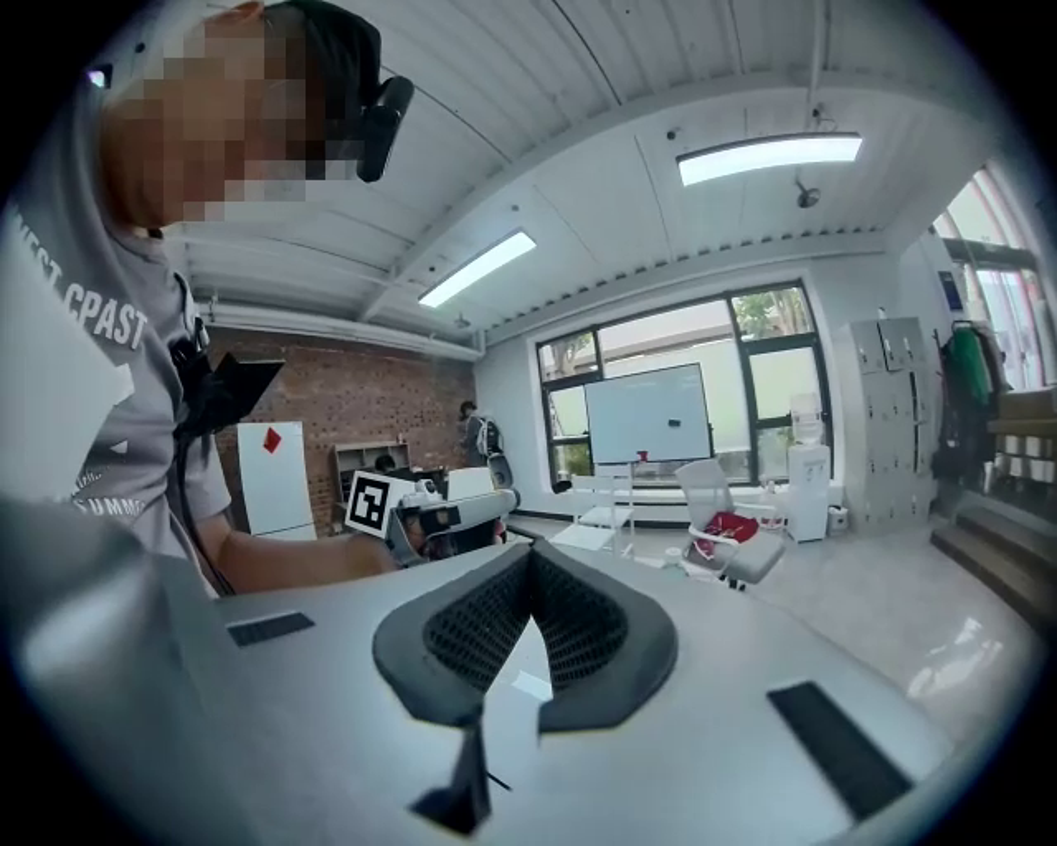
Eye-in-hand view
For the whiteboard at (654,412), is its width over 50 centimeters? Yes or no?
yes

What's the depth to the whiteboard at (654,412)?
224.4 centimeters

